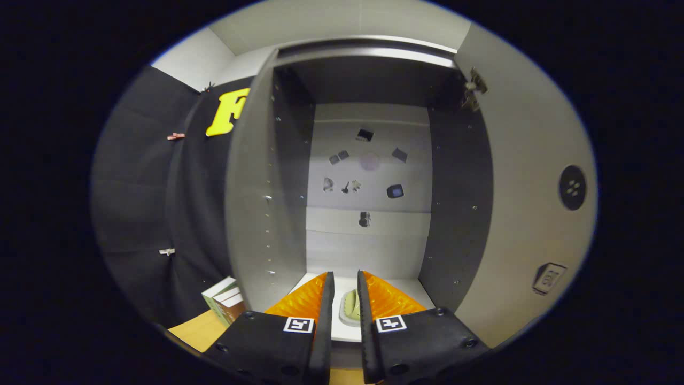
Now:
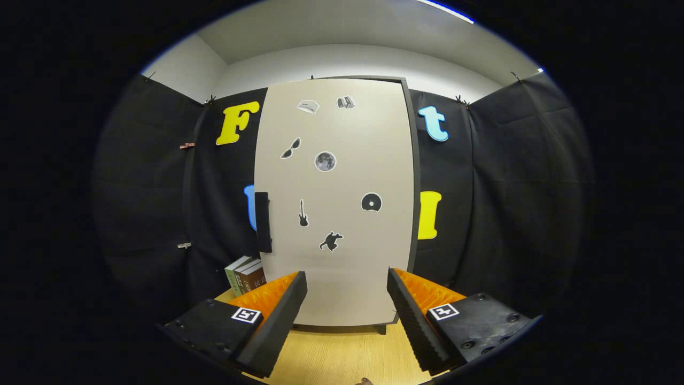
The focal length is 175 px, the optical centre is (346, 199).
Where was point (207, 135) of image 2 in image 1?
[199, 125]
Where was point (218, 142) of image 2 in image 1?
[208, 133]
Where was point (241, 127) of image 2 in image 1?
[236, 115]
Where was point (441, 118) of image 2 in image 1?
hidden
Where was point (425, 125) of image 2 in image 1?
hidden
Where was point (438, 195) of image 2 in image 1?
hidden
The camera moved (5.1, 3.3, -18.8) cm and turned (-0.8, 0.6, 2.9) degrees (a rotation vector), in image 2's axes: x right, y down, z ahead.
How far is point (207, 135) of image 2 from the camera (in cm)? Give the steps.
Match in image 1: (199, 125)
Lens distortion: too large to triangulate
Estimated depth: about 79.0 cm
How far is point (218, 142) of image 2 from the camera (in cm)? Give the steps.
Match in image 1: (208, 133)
Lens distortion: too large to triangulate
Estimated depth: about 80.3 cm
